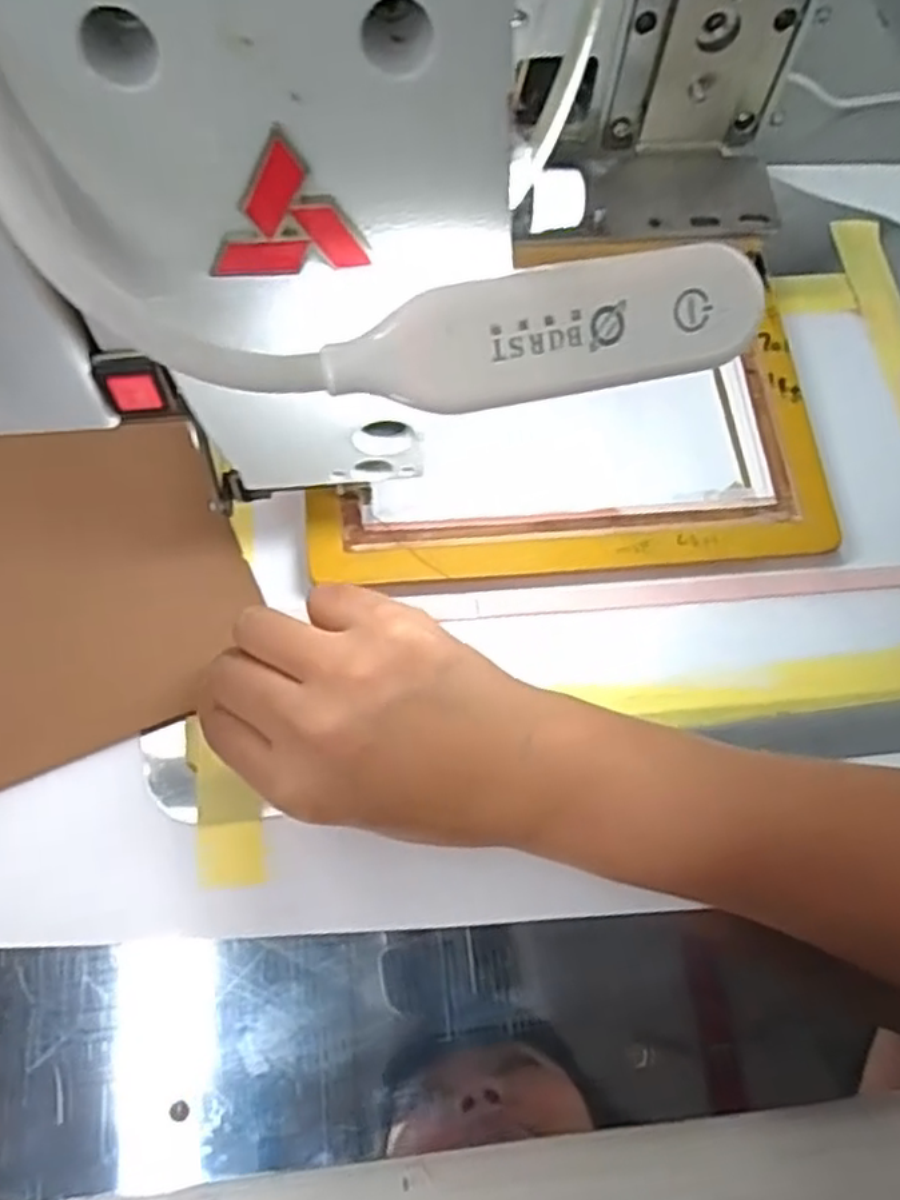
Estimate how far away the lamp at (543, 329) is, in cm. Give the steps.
Edge pixels: (322, 371), (763, 290)
Physical size ≈ 10.8 cm
Apparent size = √((763 − 322)² + (371 − 290)²) = 448 px
Focal length ≈ 860 px
Distance = focal length × physical size ÷ apparent size = 860 × 10.8 ÷ 448 = 20.7 cm
